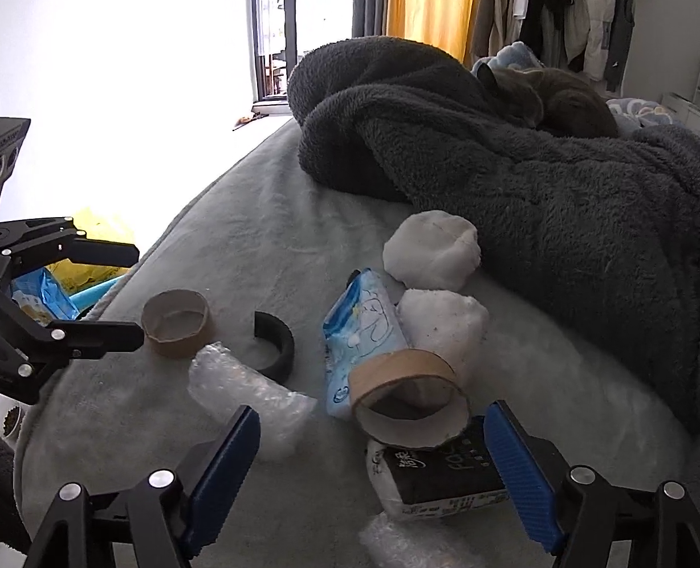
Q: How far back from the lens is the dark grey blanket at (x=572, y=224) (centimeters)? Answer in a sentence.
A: The camera is separated from the dark grey blanket at (x=572, y=224) by 23.1 centimeters.
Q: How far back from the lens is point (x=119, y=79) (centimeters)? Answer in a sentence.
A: The camera is separated from point (x=119, y=79) by 98.9 centimeters.
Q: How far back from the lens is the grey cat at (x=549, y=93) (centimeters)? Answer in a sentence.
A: The camera is separated from the grey cat at (x=549, y=93) by 40.9 centimeters.
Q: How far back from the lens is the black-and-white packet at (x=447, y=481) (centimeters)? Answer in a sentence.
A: The camera is separated from the black-and-white packet at (x=447, y=481) by 12.1 centimeters.
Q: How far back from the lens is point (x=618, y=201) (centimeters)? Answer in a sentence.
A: The camera is separated from point (x=618, y=201) by 22.4 centimeters.
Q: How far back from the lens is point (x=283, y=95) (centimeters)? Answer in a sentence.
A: The camera is separated from point (x=283, y=95) by 220.0 centimeters.
